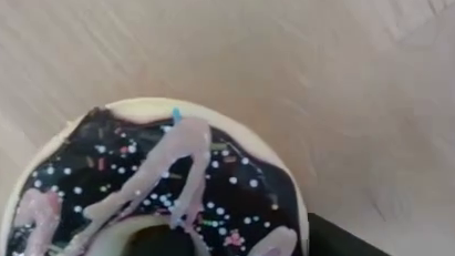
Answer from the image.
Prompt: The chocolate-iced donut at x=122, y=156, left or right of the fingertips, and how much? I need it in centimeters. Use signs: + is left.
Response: 3.0

